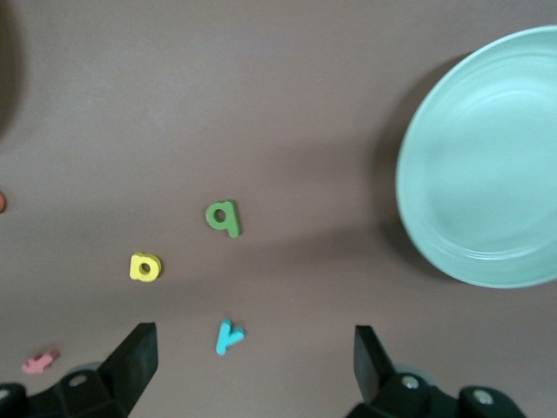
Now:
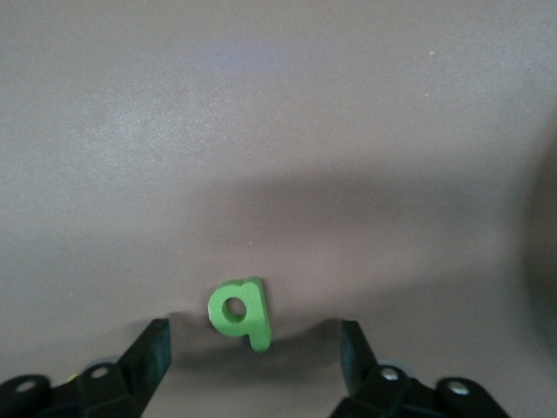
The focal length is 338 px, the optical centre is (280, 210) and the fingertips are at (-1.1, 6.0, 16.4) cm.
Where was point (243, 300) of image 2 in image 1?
[224, 211]
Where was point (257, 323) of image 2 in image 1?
[231, 222]
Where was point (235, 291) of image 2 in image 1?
[220, 206]
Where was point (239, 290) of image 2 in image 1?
[222, 205]
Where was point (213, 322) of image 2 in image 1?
[208, 222]
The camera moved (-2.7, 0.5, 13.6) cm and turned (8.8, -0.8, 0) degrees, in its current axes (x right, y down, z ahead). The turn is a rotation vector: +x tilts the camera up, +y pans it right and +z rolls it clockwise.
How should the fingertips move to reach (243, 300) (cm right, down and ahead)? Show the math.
Match in image 1: (224, 211)
Lens distortion: small
Corrected for the turn = (224, 211) rotated by (-8.8, 0.8, 0) degrees = (228, 263)
Shift in y = 263 - 300 = -37 px
Pixels from centre = 263 - 210 = 53 px
Depth = (focal length * move down - pixels from centre * move ahead) / shift = (338 * 0.5 - 53 * 13.6) / (-37) = (169 - 720.8) / (-37) = -551.8 / (-37) = 14.9 cm
Right of the camera = (x - centre x) * depth / focal length = (243 - 280) * 14.9 / 338 = -1.6 cm
Down from the camera = (y - centre y) * depth / focal length = (300 - 210) * 14.9 / 338 = 4.0 cm
Offset = (right, down, depth) - fingertips = (-1.6, 4.0, 14.9) - (-1.1, 6.0, 16.4) = (-0.5, -2.0, -1.5) cm
Would closing now pinch that exact spot? no
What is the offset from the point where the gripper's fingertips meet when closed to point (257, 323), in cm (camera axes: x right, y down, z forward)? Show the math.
Match in image 1: (231, 222)
Lens distortion: small
Corrected for the turn = (231, 222) rotated by (-8.8, 0.8, 0) degrees = (235, 275)
Shift in y = 275 - 323 = -48 px
Pixels from centre = 275 - 210 = 65 px
Depth = (focal length * move down - pixels from centre * move ahead) / shift = (338 * 0.5 - 65 * 13.6) / (-48) = (169 - 884) / (-48) = -715 / (-48) = 14.9 cm
Right of the camera = (x - centre x) * depth / focal length = (257 - 280) * 14.9 / 338 = -1.0 cm
Down from the camera = (y - centre y) * depth / focal length = (323 - 210) * 14.9 / 338 = 5.0 cm
Offset = (right, down, depth) - fingertips = (-1.0, 5.0, 14.9) - (-1.1, 6.0, 16.4) = (0.1, -1.0, -1.5) cm
Would closing now pinch that exact spot? maybe
